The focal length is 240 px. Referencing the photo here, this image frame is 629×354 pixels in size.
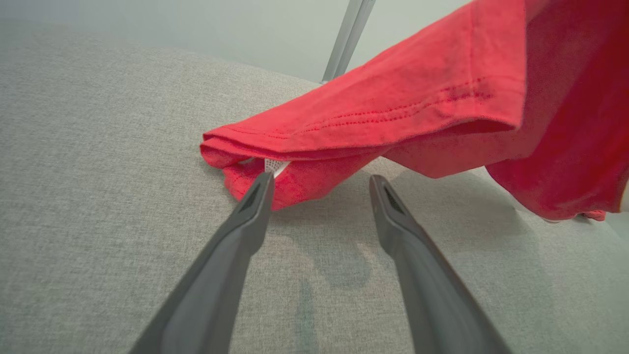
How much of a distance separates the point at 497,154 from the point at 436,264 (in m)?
0.187

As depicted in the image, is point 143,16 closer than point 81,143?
No

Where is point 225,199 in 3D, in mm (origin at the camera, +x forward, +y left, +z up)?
(175, 65, -22)

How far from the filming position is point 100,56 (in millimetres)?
245

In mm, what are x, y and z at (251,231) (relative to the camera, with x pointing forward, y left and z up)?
(79, 21, -21)

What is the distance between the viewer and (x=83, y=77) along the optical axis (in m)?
0.214

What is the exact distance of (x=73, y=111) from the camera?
0.602ft

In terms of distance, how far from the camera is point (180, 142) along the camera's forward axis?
0.196 m

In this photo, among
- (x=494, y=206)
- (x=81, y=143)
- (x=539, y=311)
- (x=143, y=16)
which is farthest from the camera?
(x=143, y=16)

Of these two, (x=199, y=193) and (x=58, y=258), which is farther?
(x=199, y=193)

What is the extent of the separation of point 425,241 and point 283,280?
108 mm

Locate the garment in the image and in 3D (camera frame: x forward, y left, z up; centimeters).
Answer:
[393,108], at (11.3, -3.8, 2.9)

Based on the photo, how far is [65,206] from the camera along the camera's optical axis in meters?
0.137

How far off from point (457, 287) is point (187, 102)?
25.7 centimetres

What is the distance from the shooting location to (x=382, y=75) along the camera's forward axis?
12.1cm

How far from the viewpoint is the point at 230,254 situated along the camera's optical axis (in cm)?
6.8

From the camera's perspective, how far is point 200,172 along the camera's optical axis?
0.184m

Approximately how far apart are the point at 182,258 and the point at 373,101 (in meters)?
0.142

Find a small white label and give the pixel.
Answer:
[275, 165]
